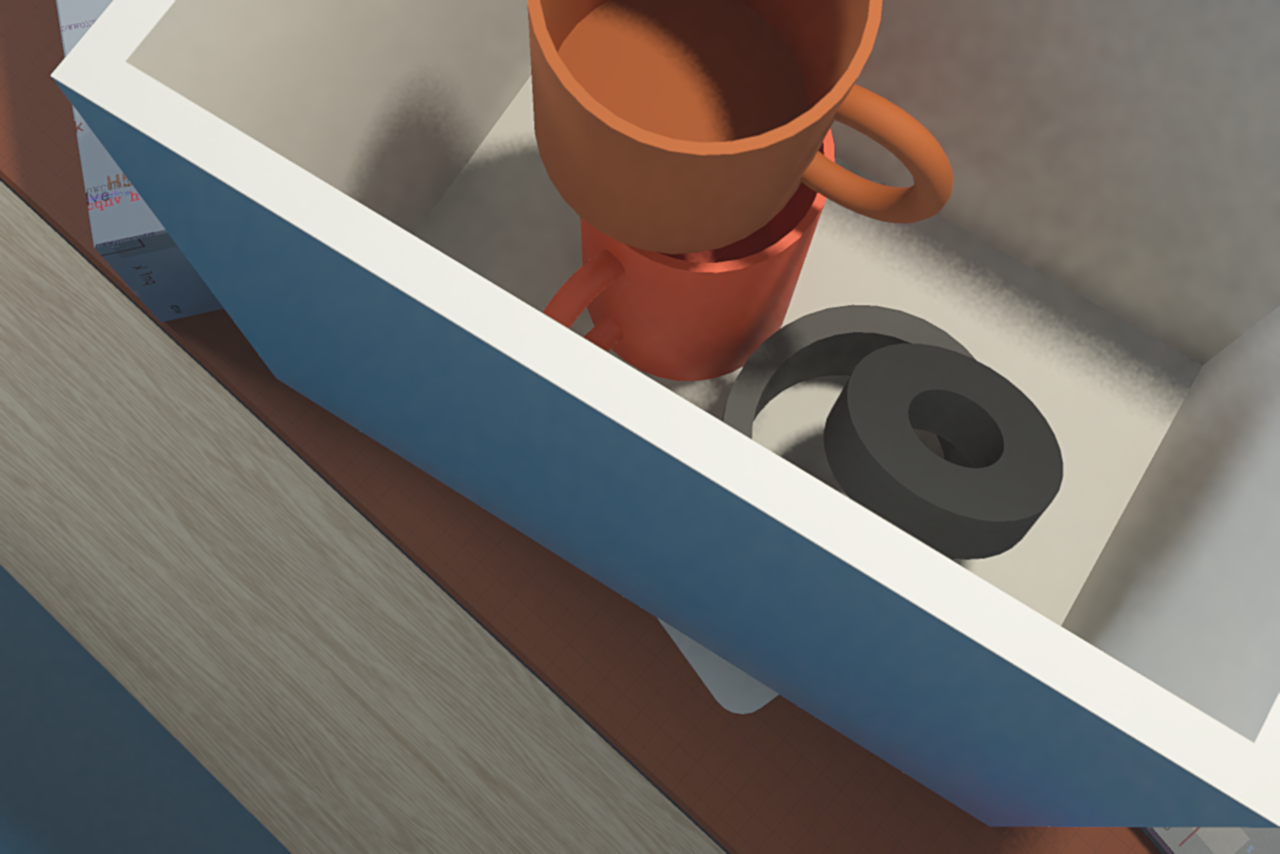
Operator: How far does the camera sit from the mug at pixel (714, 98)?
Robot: About 16.8 inches.
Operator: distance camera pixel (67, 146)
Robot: About 21.6 inches.
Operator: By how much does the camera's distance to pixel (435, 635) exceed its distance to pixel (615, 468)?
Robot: About 38.7 inches.
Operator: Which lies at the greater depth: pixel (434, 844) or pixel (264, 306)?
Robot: Pixel (434, 844).
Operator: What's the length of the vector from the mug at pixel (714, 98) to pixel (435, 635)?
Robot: About 37.8 inches.
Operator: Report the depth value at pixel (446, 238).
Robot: About 21.2 inches.
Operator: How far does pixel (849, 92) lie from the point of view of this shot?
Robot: About 13.7 inches.
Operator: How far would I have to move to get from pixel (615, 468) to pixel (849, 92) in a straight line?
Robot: About 4.3 inches.
